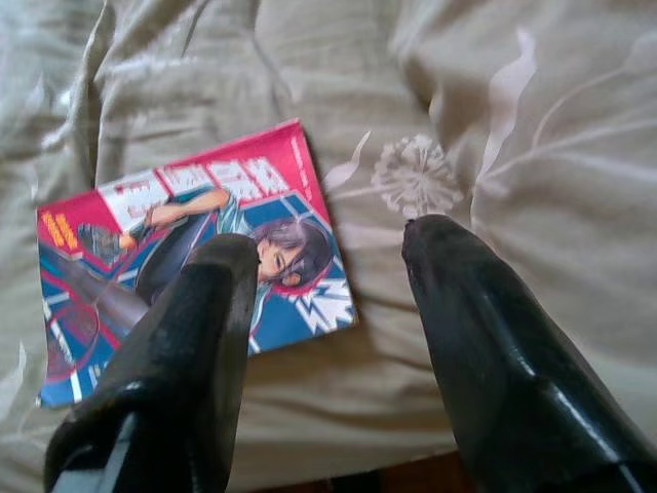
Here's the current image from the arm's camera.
the book seen at x=172, y=238 depth (from camera) = 28.6 centimetres
est. distance the book seen at x=172, y=238 to pixel x=320, y=71 = 16.8 centimetres
pixel x=434, y=73 camera distance = 23.4 centimetres
dist pixel x=434, y=73 to pixel x=30, y=292 = 31.8 centimetres
sensor-to-pixel x=53, y=421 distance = 28.1 centimetres
farther of pixel x=331, y=257 and pixel x=30, y=292 = pixel x=30, y=292
camera depth of pixel x=629, y=131 = 16.8 centimetres
larger camera distance pixel x=320, y=71 or pixel x=638, y=277 = pixel x=320, y=71
